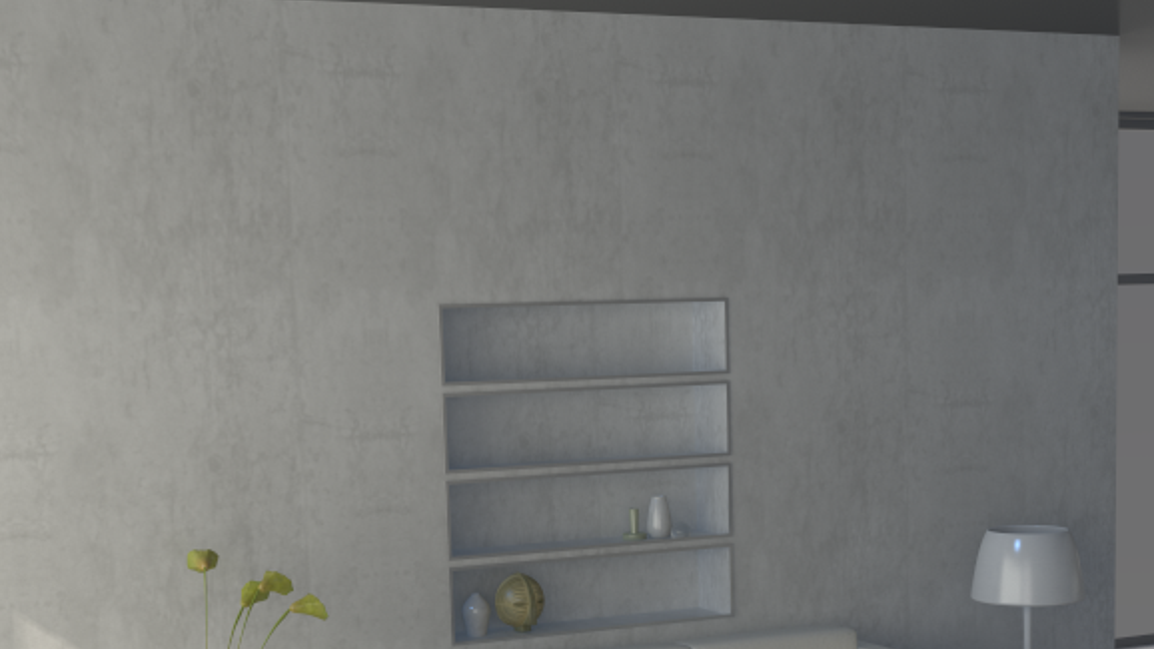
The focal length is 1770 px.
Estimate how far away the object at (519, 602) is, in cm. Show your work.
Opposite edges: (519, 573), (519, 632)
Real size: about 17.9 cm
Size in pixels = 632 - 573 = 59 px
Distance from the camera = focal length * real size / size in pixels = 1770 * 17.9 / 59 = 537.0 cm
